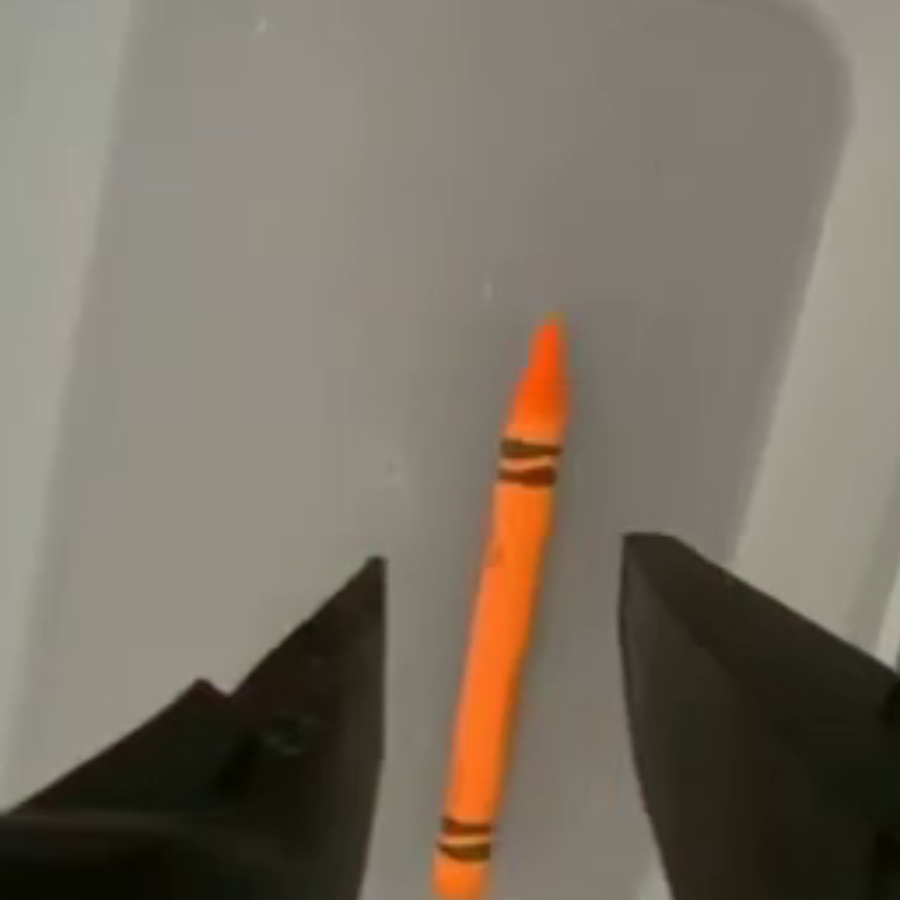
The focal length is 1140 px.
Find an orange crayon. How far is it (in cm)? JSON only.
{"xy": [537, 414], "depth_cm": 17.4}
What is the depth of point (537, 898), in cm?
18.5
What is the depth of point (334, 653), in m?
0.078
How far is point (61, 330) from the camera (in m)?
0.192
